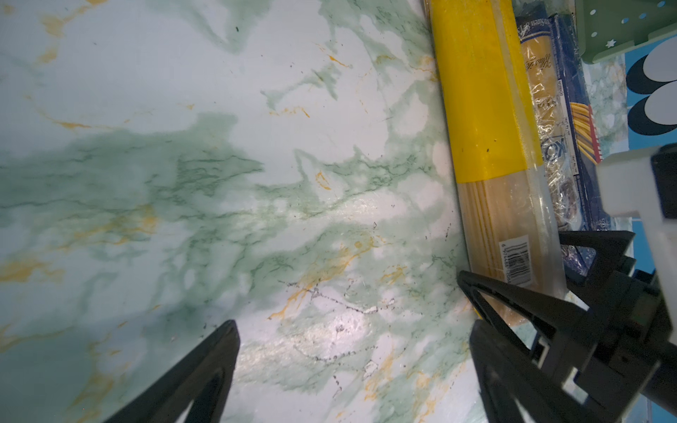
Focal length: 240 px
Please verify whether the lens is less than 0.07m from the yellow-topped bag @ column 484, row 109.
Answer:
No
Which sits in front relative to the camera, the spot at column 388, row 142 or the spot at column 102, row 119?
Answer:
spot at column 102, row 119
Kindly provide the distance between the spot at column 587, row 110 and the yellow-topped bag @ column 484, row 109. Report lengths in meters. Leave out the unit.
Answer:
0.174
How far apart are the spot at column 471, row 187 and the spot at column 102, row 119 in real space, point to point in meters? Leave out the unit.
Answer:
0.216
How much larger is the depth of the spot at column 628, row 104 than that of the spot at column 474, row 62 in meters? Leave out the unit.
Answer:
0.333
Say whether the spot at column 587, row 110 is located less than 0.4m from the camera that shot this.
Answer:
Yes
